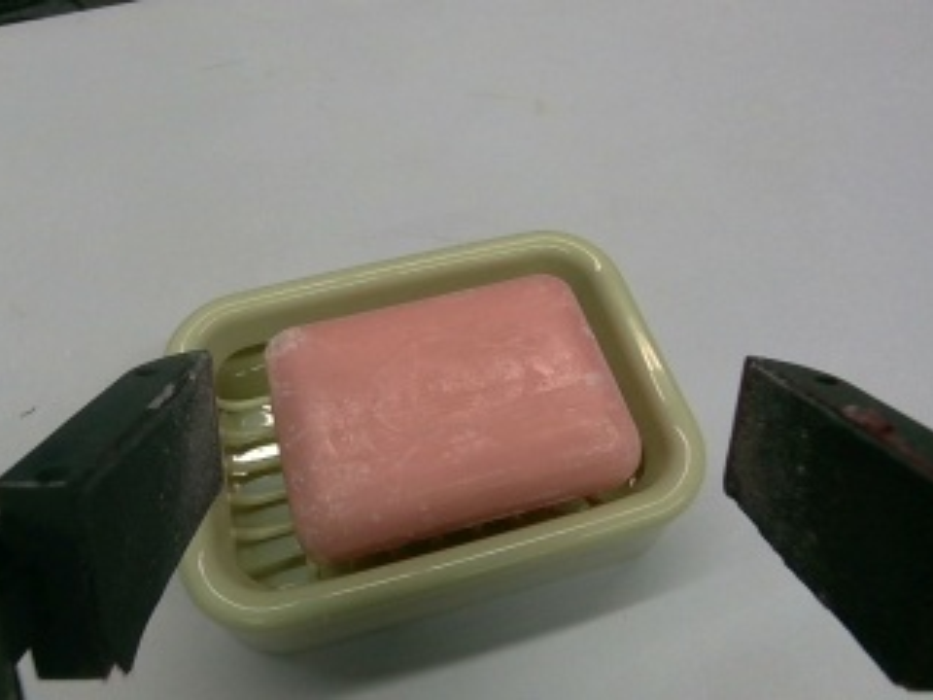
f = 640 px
Does the pink soap measure more than 12 cm in width? Yes or no?
Answer: no
Which 3D move takes the soap dish at (290, 605) to the pink soap at (456, 424), stated as camera left/right, up/down and forward/back distances? (Unit: centimeters)
Answer: right: 3.5; up: 3.7; forward: 0.5
